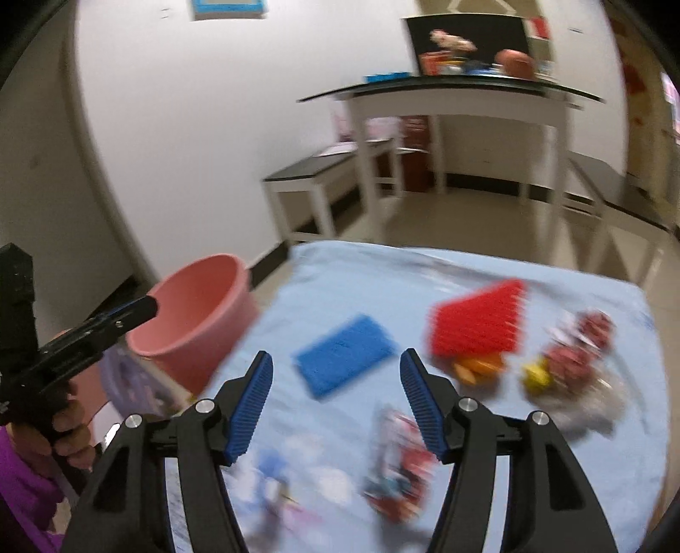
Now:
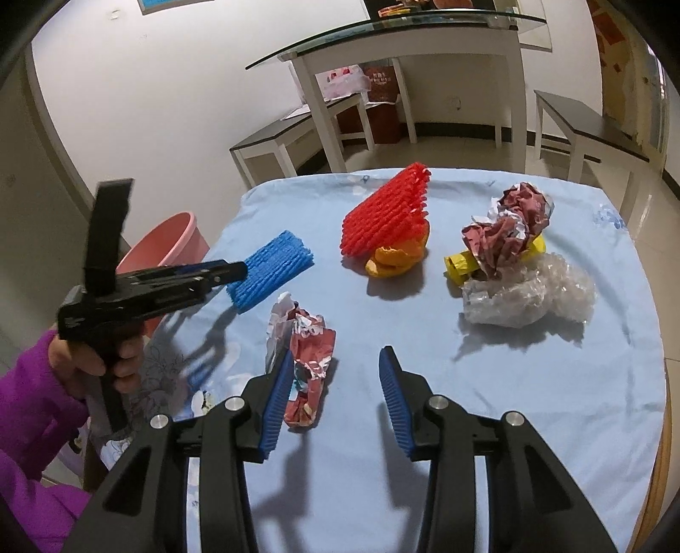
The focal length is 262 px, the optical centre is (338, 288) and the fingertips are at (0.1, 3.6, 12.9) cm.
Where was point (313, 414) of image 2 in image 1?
[420, 514]
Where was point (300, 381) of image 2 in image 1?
[404, 483]
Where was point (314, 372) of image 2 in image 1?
[421, 477]
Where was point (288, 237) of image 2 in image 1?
[368, 322]
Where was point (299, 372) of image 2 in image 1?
[402, 474]
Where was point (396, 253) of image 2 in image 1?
[489, 365]
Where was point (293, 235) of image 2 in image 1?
[373, 320]
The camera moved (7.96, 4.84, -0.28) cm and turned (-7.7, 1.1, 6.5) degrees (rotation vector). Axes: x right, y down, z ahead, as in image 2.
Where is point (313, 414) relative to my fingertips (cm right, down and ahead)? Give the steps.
Match in image 1: (420, 514)
Lens distortion: too large to triangulate
Depth by eye ≈ 14.1 cm
Right of the camera ≈ -1.5 cm
Down from the camera ≈ 7.4 cm
From the fingertips = (right, down, depth) − fingertips = (-1.5, 7.4, 14.1) − (0.1, 3.6, 12.9) = (-1.6, 3.8, 1.2) cm
Would closing now pinch that exact spot? no
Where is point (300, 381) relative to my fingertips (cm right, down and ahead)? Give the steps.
Match in image 1: (404, 483)
Lens distortion: too large to triangulate
Depth by eye ≈ 15.0 cm
Right of the camera ≈ -2.3 cm
Down from the camera ≈ 5.6 cm
From the fingertips = (right, down, depth) − fingertips = (-2.3, 5.6, 15.0) − (0.1, 3.6, 12.9) = (-2.4, 2.0, 2.1) cm
Would closing now pinch that exact spot? no
